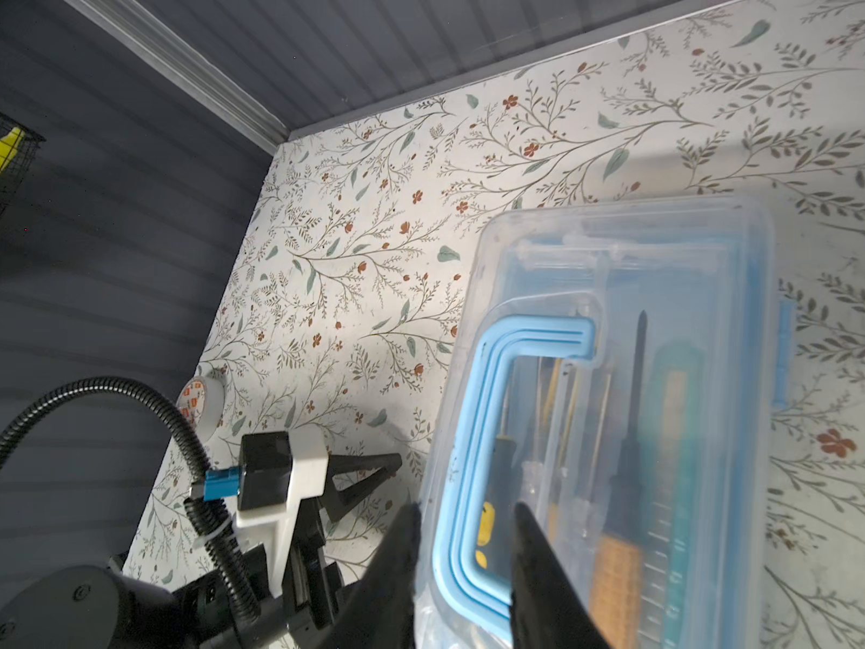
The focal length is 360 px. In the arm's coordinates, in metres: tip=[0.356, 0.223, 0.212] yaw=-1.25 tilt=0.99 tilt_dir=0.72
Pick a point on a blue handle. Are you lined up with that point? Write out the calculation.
Blue handle: at (553, 336)
Going straight down, the gripper lands at: (605, 498)
Offset right in the image ~ 0.013 m (measured parallel to the ground, though from here the point appears left of the landing spot)
Offset up in the image ~ 0.066 m
Image right, in the arm's axes = (cos(yaw), sin(yaw)) = (cos(-1.25), sin(-1.25)) = (0.315, -0.949)
Image up, in the arm's axes = (-sin(yaw), cos(yaw)) = (0.949, 0.315)
Move = offset right * image right + offset up * image up = 0.013 * (0.315, -0.949) + 0.066 * (0.949, 0.315) = (0.067, 0.008) m
Goal = tip + move = (0.356, 0.223) + (0.067, 0.008) = (0.423, 0.231) m
Length of the move = sqrt(0.067**2 + 0.008**2) = 0.067 m
Lined up (within 0.02 m)? 0.067 >= 0.02, so no
